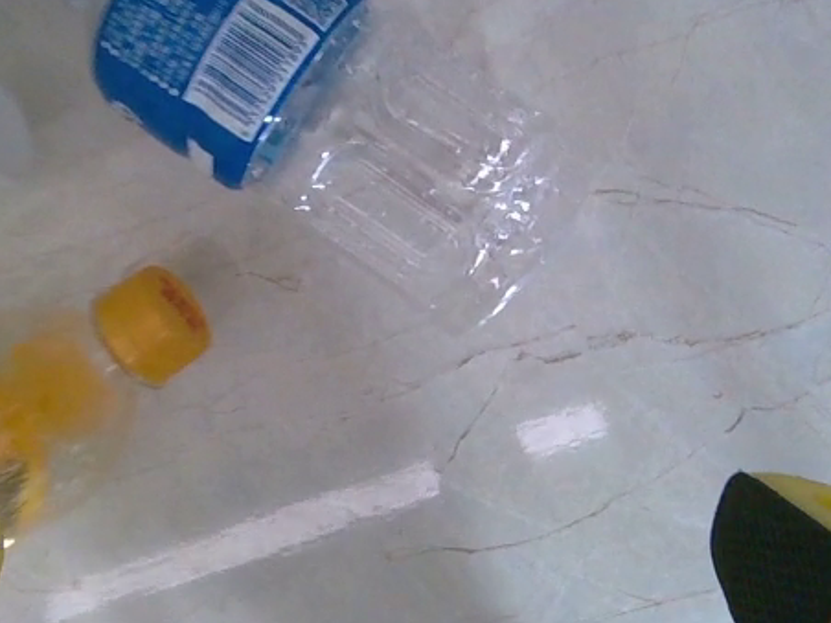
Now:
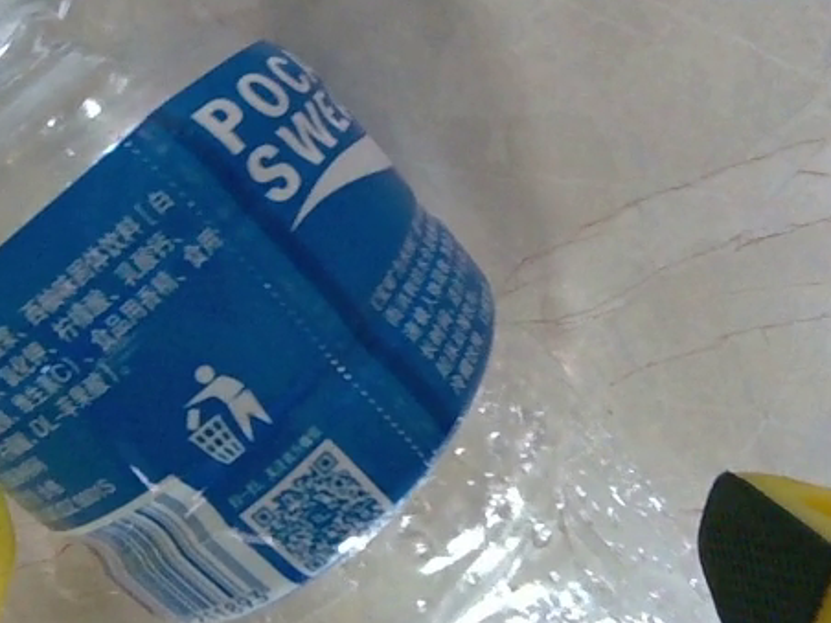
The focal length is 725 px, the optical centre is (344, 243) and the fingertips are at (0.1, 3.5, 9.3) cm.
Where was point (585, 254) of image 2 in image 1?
[502, 9]
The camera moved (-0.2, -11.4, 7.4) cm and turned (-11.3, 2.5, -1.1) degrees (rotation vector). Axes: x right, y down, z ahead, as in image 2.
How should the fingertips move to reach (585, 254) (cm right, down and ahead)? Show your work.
In image 1: (502, 9)
Lens distortion: small
Corrected for the turn = (502, 9) rotated by (11.3, -2.5, 1.1) degrees = (488, -156)
Parallax in y = -156 - 254 = -410 px
Pixels from centre = -156 - 243 = -399 px
Depth = (focal length · move down - pixels from centre · move ahead) / parallax = (725 · (-11.4) - (-399) · 7.4) / (-410) = (-8265 - (-2952.6)) / (-410) = -5312.4 / (-410) = 13.0 cm
Right of the camera = (x - centre x) · depth / focal length = (585 - 344) · 13.0 / 725 = 4.3 cm
Down from the camera = (y - centre y) · depth / focal length = (254 - 243) · 13.0 / 725 = 0.2 cm
From the fingertips = (right, down, depth) - fingertips = (4.3, 0.2, 13.0) - (0.1, 3.5, 9.3) = (4.2, -3.3, 3.7) cm
Would closing now pinch that exact spot? no
